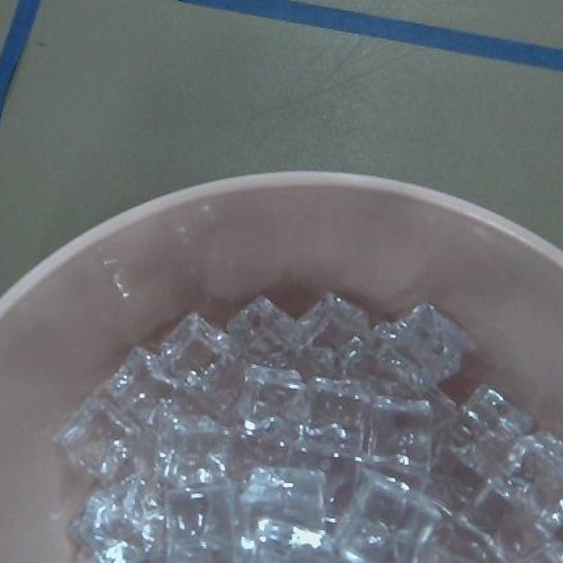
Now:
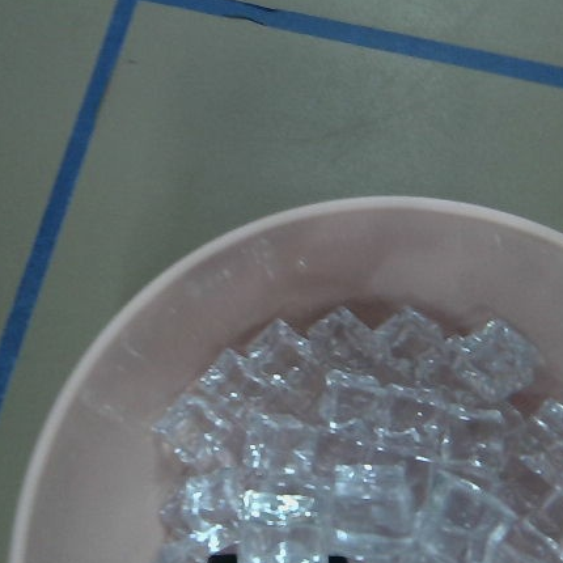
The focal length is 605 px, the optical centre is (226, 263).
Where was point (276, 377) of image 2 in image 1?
[193, 375]
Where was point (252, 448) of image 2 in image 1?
[162, 455]
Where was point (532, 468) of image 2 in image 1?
[464, 461]
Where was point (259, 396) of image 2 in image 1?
[170, 397]
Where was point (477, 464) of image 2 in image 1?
[404, 459]
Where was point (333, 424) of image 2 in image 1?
[249, 425]
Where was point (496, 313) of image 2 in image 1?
[423, 297]
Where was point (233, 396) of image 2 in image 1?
[141, 397]
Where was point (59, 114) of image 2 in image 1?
out of view
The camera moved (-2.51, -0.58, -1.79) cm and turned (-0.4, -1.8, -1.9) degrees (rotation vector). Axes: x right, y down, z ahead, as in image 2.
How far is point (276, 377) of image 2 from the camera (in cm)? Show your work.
Same point in image 1: (193, 375)
Lens distortion: small
Corrected for the turn = (193, 375) rotated by (0.4, 1.8, 1.9) degrees = (208, 370)
Disparity in x = 208 − 276 = -68 px
Pixels from centre = 208 − 226 = -18 px
Depth = (focal length × move right − pixels from centre × move ahead) ÷ disparity = (605 × (-2.51) − (-18) × (-1.79)) ÷ (-68) = (-1518.55 − 32.22) ÷ (-68) = -1550.77 ÷ (-68) = 22.8 cm
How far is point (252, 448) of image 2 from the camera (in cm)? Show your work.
Same point in image 1: (162, 455)
Lens distortion: small
Corrected for the turn = (162, 455) rotated by (0.4, 1.8, 1.9) degrees = (175, 448)
Disparity in x = 175 − 252 = -77 px
Pixels from centre = 175 − 226 = -51 px
Depth = (focal length × move right − pixels from centre × move ahead) ÷ disparity = (605 × (-2.51) − (-51) × (-1.79)) ÷ (-77) = (-1518.55 − 91.29) ÷ (-77) = -1609.84 ÷ (-77) = 20.9 cm
